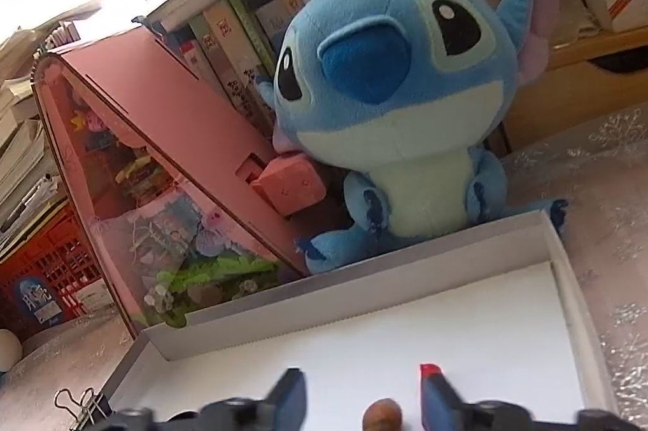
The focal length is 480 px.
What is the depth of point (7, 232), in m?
0.417
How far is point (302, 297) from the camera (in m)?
0.290
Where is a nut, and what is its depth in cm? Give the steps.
Position in the image: (382, 421)
Edges: (362, 425), (402, 425)
Size in pixels = 402 - 362 = 40 px
Actual size: about 1.7 cm
Depth = focal length * actual size / size in pixels = 480 * 1.7 / 40 = 20.4 cm
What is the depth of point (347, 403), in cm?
23.0
